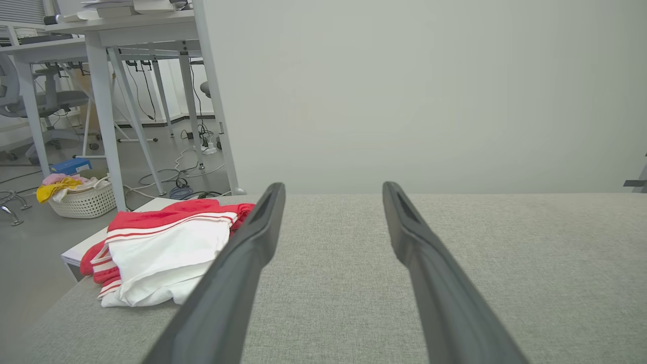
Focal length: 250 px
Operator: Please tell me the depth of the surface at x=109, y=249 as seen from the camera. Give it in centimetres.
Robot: 28.9
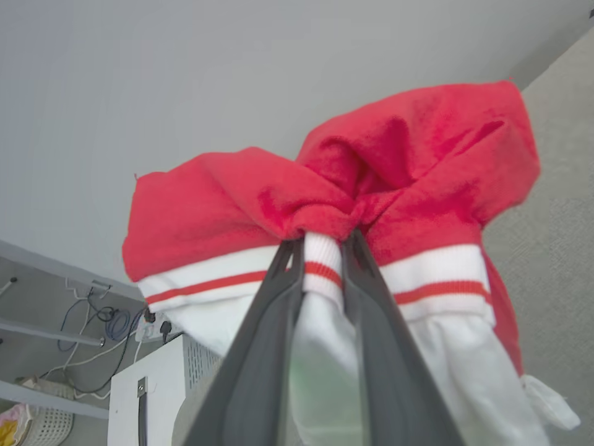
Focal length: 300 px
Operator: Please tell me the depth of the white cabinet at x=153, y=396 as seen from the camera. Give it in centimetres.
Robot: 72.7
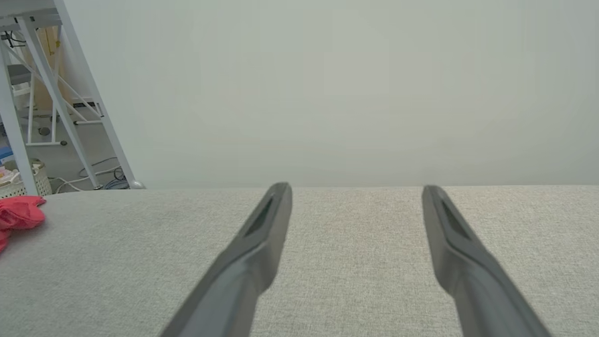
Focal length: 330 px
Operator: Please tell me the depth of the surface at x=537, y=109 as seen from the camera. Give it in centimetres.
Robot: 55.2
